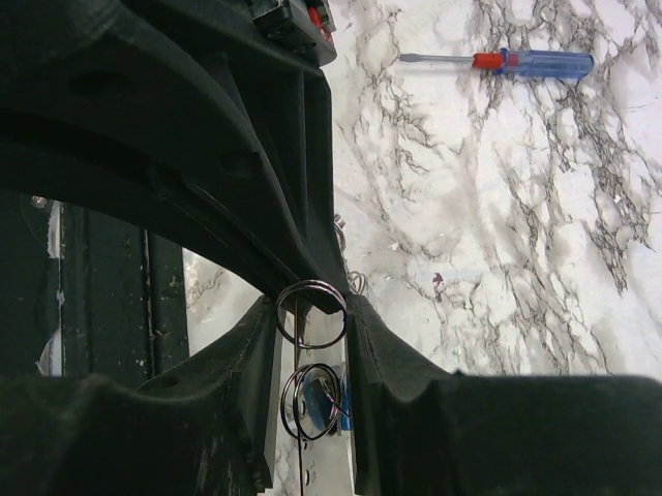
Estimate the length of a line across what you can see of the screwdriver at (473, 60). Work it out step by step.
Physical size ≈ 18.9 cm
Edge pixels: (399, 57), (592, 66)
Apparent size = √((592 − 399)² + (66 − 57)²) = 193 px
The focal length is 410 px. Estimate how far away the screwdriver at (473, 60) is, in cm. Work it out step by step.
Depth = focal length × physical size / apparent size = 410 × 18.9 / 193 = 40.2 cm
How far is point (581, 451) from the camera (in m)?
0.029
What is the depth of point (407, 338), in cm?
33.4
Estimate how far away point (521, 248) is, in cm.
36.0
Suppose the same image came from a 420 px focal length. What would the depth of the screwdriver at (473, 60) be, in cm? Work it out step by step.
Depth = focal length × physical size / apparent size = 420 × 18.9 / 193 = 41.1 cm
